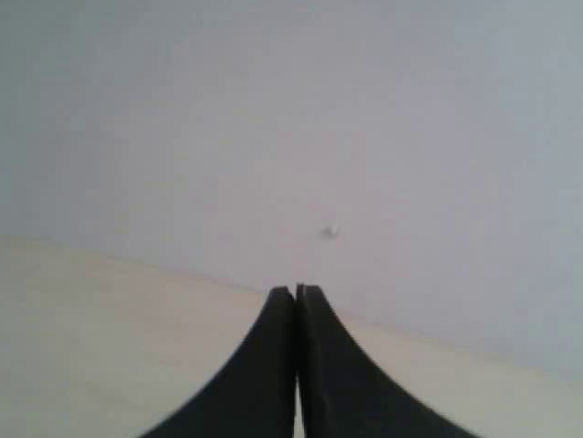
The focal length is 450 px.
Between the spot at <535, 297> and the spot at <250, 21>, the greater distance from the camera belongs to the spot at <535, 297>.
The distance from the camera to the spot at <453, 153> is 66.9 cm.
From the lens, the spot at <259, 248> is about 71.9 cm away.
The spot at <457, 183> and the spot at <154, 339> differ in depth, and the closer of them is the spot at <154, 339>.
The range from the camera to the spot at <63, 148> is 66.2 cm.
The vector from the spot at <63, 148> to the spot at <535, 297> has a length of 76.7 cm.
